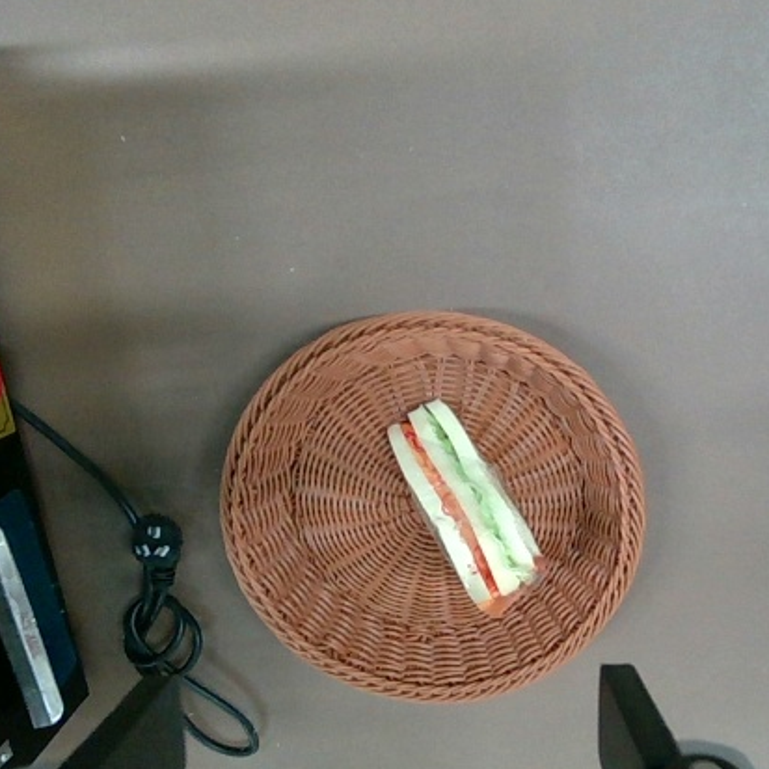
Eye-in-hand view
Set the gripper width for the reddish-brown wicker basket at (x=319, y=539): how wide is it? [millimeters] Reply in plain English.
To fit around the reddish-brown wicker basket at (x=319, y=539), the fingers should spread 290mm.

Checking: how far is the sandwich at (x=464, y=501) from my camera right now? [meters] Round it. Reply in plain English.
Measured from the camera, the sandwich at (x=464, y=501) is 0.46m away.

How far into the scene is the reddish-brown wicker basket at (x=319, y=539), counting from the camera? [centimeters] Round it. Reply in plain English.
Seen from the camera, the reddish-brown wicker basket at (x=319, y=539) lies at a depth of 55cm.

